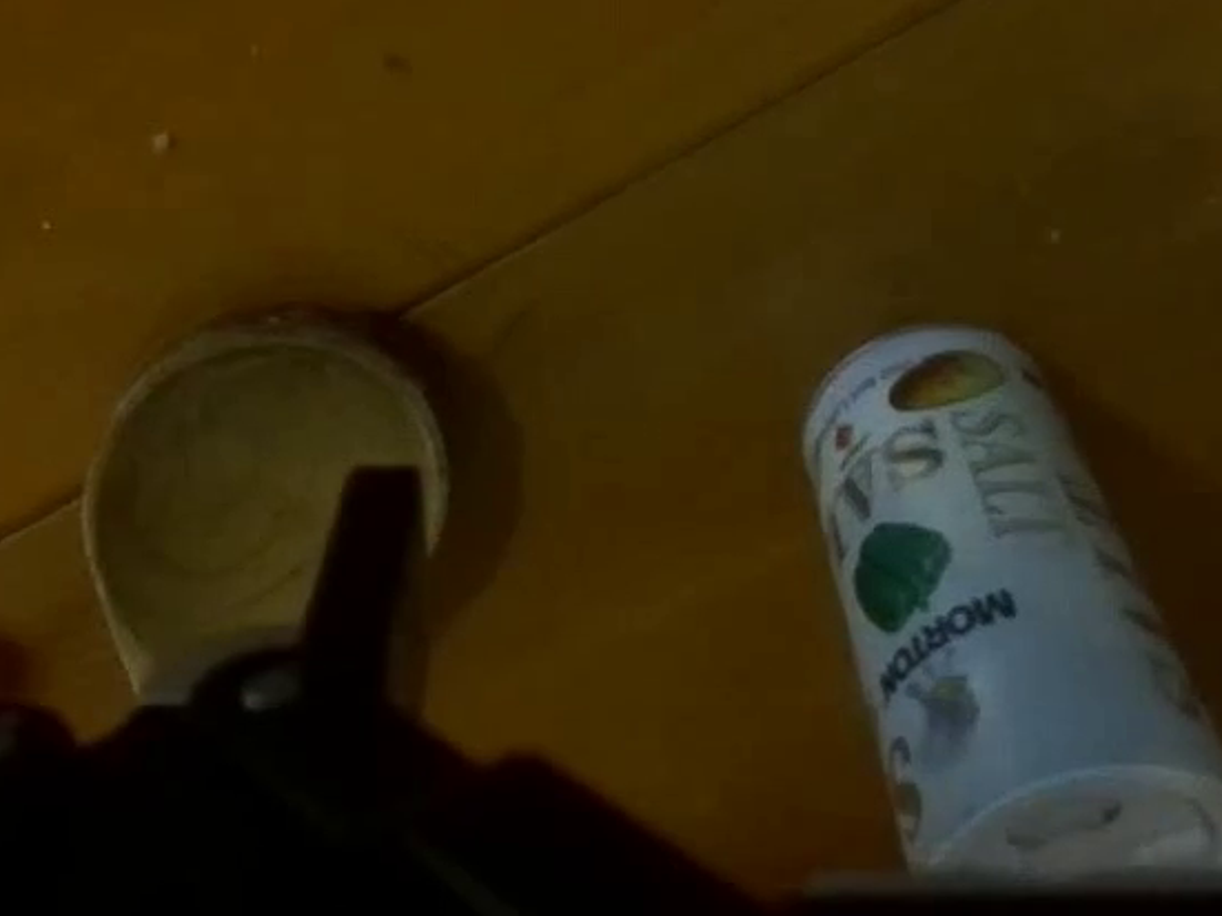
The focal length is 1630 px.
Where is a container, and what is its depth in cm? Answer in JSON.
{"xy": [1052, 759], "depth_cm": 18.7}
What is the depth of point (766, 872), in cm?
32.1
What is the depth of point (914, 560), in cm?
22.0
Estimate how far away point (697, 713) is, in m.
0.300
